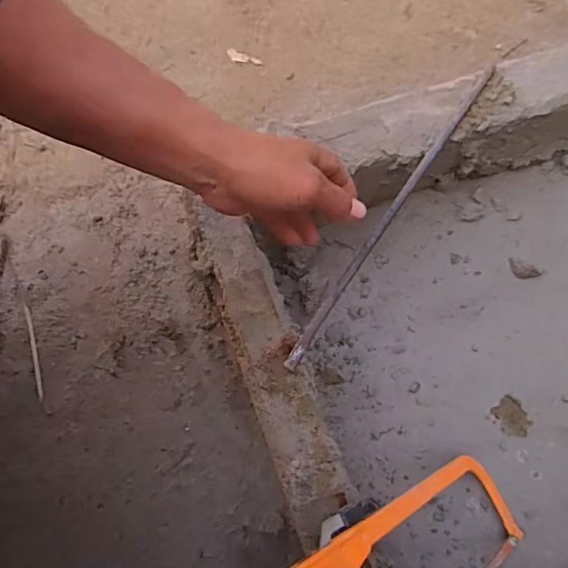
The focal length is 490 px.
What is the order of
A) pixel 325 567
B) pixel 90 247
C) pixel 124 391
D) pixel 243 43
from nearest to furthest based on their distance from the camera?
pixel 325 567, pixel 124 391, pixel 90 247, pixel 243 43

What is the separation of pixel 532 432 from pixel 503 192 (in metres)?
0.320

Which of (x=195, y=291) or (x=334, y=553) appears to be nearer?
(x=334, y=553)

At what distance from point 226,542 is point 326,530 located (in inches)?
8.53

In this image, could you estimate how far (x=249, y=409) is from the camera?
0.564 meters

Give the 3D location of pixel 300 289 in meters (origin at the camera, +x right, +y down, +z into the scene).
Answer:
(0.020, 0.010, 0.610)

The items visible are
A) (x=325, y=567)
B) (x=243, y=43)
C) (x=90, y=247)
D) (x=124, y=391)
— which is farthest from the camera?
(x=243, y=43)

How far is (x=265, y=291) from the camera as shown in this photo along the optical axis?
0.481 m

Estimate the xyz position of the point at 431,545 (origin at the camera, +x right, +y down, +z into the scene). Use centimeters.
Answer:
(17.3, 30.8, 53.5)

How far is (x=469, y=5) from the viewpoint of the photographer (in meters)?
0.794

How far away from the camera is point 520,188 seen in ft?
2.260

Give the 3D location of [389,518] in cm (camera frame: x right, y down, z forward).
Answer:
(9.1, 20.3, 39.5)

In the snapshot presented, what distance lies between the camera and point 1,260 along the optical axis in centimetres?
63.9

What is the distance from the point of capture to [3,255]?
0.642 meters

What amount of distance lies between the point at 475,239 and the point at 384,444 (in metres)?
0.300

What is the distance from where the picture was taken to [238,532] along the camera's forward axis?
516 mm

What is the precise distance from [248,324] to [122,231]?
0.922ft

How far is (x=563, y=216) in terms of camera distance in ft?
2.251

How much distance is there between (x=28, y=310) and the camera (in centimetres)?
62.0

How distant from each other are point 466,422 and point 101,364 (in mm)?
460

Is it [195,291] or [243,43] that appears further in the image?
[243,43]

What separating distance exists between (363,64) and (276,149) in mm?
452
